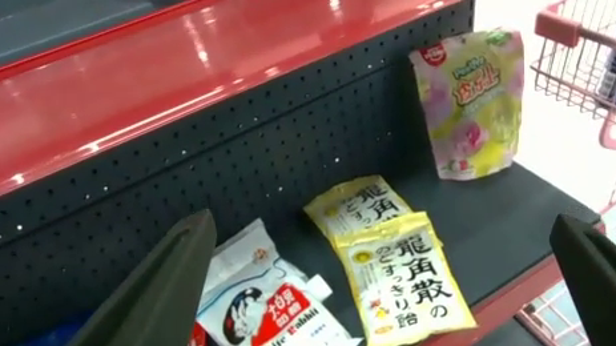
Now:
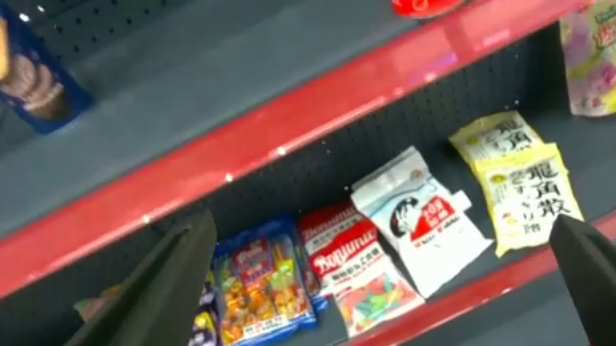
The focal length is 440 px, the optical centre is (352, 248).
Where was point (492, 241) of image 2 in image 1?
[361, 340]
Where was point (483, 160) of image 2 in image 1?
[345, 234]
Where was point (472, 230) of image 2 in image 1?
[335, 328]
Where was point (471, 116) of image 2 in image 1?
[328, 180]
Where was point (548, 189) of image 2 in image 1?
[422, 268]
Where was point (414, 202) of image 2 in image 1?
[256, 294]
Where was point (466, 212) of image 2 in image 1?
[325, 303]
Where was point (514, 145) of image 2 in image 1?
[379, 215]
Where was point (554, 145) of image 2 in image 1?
[423, 214]
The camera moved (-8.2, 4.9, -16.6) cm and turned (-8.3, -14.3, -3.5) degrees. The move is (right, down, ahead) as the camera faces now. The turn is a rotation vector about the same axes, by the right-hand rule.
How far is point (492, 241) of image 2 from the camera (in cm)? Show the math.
Match in image 1: (361, 340)
Lens distortion: small
Without the rotation = (361, 340) rotated by (8.3, 14.3, 3.5) degrees = (469, 281)
Disparity in y = 281 - 241 = 40 px
Pixels from centre = 281 - 248 = 33 px
Depth = (focal length × move down - pixels from centre × move ahead) / disparity = (440 × 4.9 - 33 × (-16.6)) / 40 = (2156 - (-547.8)) / 40 = 2703.8 / 40 = 67.6 cm
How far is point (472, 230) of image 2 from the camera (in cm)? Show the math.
Match in image 1: (335, 328)
Lens distortion: small
Without the rotation = (335, 328) rotated by (8.3, 14.3, 3.5) degrees = (443, 266)
Disparity in y = 266 - 230 = 36 px
Pixels from centre = 266 - 248 = 18 px
Depth = (focal length × move down - pixels from centre × move ahead) / disparity = (440 × 4.9 - 18 × (-16.6)) / 36 = (2156 - (-298.8)) / 36 = 2454.8 / 36 = 68.2 cm
